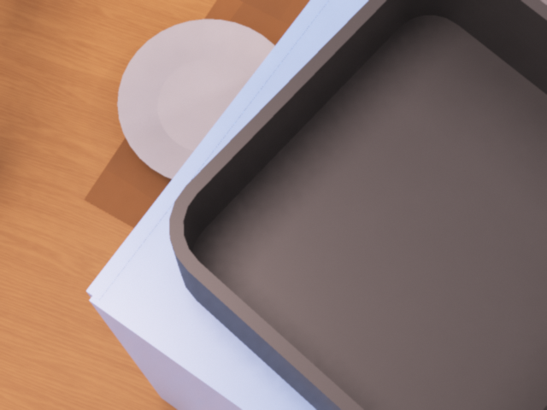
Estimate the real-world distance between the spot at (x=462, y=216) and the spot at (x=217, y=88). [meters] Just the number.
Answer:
0.60
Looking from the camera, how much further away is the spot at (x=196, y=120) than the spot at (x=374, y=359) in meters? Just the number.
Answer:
0.57
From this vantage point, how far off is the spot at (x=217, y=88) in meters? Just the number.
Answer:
1.22
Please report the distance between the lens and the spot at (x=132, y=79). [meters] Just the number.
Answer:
1.20
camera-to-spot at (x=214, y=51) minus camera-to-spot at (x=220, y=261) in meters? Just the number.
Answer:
0.58
